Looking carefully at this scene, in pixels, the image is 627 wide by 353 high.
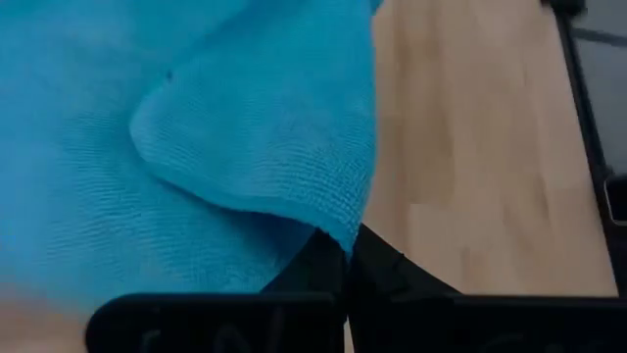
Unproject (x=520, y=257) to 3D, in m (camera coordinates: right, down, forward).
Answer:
(0.180, 0.068, 0.277)

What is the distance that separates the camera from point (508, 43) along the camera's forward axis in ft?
1.125

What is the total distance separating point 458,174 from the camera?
0.288m

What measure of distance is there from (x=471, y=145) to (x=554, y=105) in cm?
11.9

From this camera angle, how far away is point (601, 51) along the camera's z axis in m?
0.364

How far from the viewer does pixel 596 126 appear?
0.332m

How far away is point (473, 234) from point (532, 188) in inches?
3.26

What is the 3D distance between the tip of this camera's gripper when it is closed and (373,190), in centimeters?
16.4

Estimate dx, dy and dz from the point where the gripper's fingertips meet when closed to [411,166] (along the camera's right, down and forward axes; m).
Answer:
(0.075, -0.031, 0.172)

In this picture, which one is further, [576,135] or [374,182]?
[576,135]

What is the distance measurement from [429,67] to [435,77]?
0.013m

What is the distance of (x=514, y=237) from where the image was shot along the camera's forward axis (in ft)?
0.923

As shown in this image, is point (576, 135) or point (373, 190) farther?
point (576, 135)

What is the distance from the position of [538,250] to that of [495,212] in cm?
5.1

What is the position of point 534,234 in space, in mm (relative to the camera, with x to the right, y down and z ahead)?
(199, 50, 286)

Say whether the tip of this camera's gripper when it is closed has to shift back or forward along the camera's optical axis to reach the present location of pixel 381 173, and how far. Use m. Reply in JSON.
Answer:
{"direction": "forward", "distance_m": 0.165}

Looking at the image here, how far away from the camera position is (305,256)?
7.4cm

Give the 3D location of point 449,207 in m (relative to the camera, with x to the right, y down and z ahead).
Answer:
(0.117, 0.024, 0.277)

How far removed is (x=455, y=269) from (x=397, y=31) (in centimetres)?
23.2

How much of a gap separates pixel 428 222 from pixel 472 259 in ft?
0.161

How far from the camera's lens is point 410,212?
0.884ft

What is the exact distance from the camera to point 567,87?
34.2 centimetres

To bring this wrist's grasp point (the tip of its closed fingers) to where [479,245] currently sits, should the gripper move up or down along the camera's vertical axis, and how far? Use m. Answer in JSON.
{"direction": "down", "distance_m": 0.038}

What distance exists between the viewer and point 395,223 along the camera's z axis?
0.264 meters
